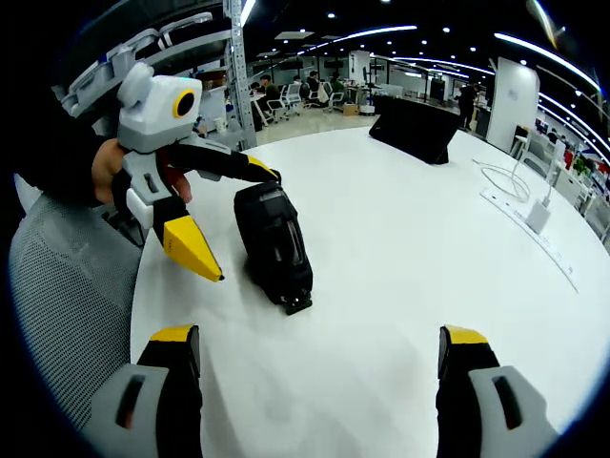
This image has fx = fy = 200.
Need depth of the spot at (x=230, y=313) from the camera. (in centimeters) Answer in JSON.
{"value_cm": 16.4}
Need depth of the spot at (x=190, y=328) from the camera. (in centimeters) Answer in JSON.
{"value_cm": 9.0}
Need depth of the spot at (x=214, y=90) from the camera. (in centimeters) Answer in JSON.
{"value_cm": 82.2}
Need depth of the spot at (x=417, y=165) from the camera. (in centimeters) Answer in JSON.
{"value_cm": 36.1}
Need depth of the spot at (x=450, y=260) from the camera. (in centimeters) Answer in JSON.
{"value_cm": 18.6}
